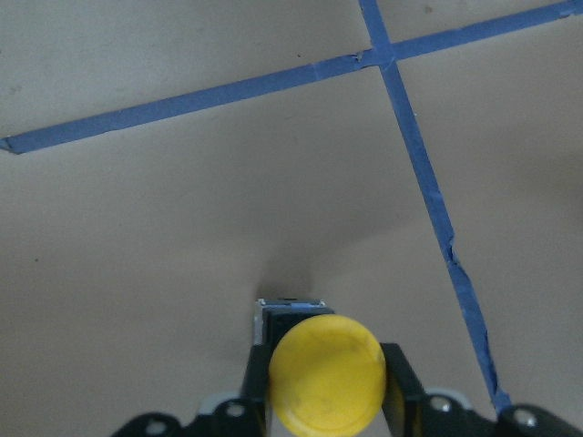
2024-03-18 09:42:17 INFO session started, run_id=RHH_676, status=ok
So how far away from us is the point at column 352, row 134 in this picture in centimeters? Roughly 22.5 centimetres.
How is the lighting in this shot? Rather dim, with soft shadows
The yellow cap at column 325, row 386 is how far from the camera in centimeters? Depth: 13.4 centimetres.
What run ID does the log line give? RHH_676
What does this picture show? It shows a gripper at a round yellow object above a plain surface marked with blue tape lines.
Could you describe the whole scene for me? A dark gripper reaches in from the bottom edge, with a round yellow object between its fingers. Below is a plain greyish-brown surface marked with crossing strips of blue tape. A small dark and silvery object sits just behind the yellow one.
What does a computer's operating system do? It manages the hardware and lets other programs run on the computer.
